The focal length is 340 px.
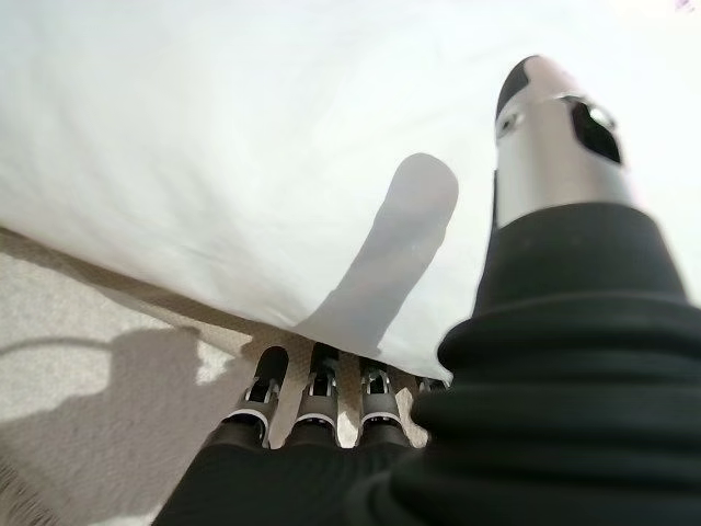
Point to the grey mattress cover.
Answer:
[99,362]

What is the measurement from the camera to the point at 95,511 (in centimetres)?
14.7

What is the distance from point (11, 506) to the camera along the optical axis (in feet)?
0.459
